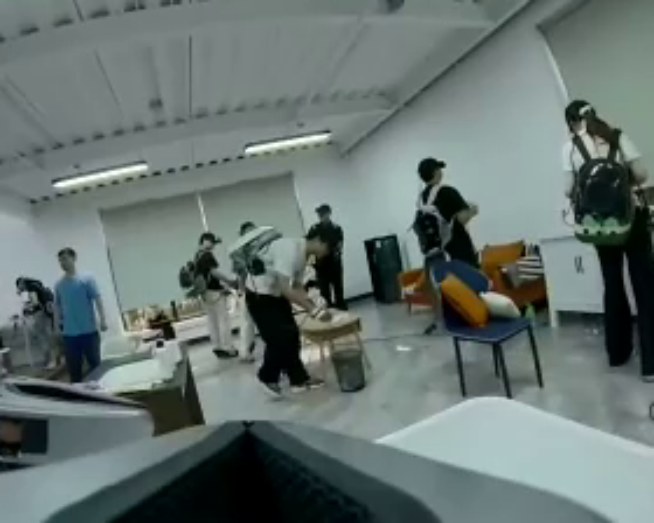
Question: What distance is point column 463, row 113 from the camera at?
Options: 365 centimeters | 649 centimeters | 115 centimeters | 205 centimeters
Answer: 365 centimeters

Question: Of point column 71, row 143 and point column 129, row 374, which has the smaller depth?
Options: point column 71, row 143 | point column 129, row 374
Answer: point column 129, row 374

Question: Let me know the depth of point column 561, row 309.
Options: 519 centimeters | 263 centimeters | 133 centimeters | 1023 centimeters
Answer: 263 centimeters

